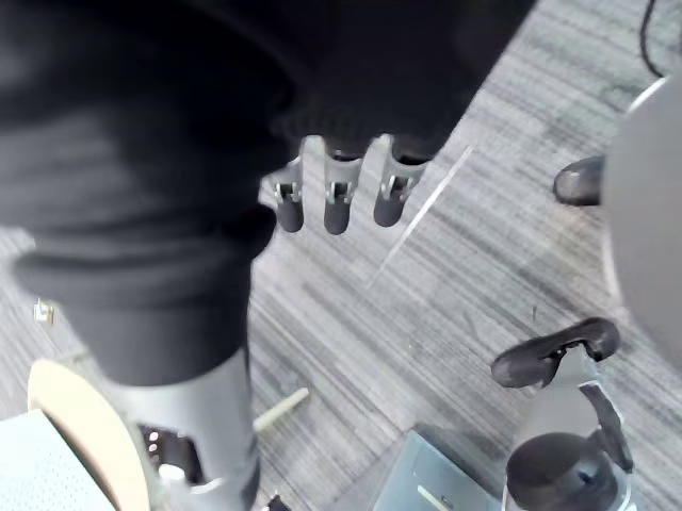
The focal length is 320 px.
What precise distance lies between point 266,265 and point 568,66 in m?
0.63

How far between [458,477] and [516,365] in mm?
259

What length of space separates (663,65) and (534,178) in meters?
0.19

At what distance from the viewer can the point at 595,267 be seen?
470 mm

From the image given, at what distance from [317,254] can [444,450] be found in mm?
463

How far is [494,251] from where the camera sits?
1.718ft

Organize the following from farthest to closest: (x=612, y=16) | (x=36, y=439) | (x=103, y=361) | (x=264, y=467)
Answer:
(x=264, y=467)
(x=36, y=439)
(x=612, y=16)
(x=103, y=361)

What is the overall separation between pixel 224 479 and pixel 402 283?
0.56m

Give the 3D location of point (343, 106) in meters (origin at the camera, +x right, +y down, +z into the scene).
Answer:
(0.002, -0.030, 0.059)

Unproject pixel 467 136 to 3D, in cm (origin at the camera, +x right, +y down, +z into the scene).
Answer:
(21.4, -21.1, 51.1)

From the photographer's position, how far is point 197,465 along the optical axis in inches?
2.51

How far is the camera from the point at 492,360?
21.93 inches

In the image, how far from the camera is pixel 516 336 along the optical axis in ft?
1.75

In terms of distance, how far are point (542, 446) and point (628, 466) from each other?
0.07 metres

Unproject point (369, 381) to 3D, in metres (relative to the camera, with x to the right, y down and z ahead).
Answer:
(0.078, 0.238, 0.679)

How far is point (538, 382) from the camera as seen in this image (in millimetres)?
531

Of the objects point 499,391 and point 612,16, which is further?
point 499,391

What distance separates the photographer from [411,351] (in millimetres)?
623

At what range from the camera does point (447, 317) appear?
1.902 ft

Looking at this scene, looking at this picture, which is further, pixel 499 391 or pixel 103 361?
pixel 499 391

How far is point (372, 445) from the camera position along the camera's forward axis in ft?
2.31

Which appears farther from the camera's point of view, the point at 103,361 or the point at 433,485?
the point at 433,485

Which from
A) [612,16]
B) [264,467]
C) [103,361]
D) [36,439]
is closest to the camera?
[103,361]
